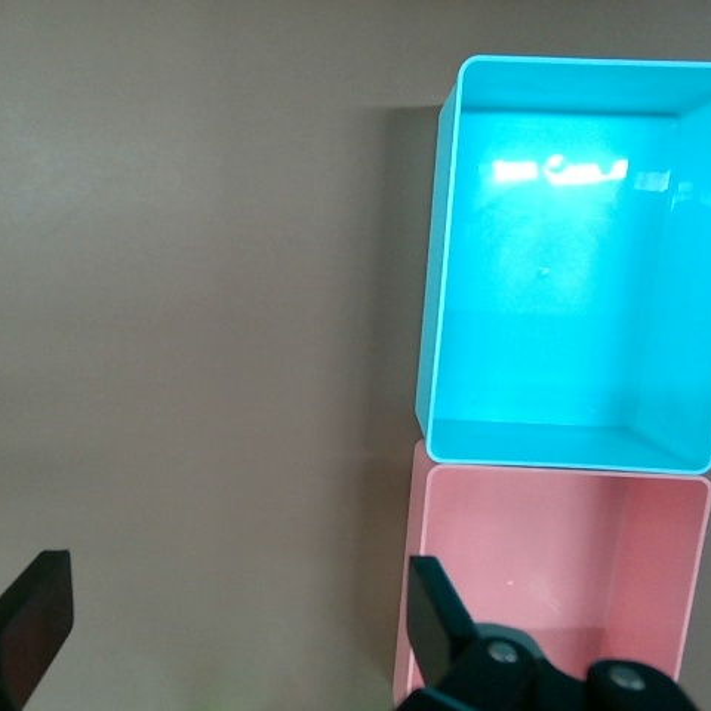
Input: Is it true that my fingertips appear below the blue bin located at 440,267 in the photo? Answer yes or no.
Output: Yes.
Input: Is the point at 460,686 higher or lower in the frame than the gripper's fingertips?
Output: The point at 460,686 is lower in the frame.
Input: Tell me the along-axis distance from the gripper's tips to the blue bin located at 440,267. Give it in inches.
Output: About 12.2 inches, forward only.
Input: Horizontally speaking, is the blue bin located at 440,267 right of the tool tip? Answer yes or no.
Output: Yes
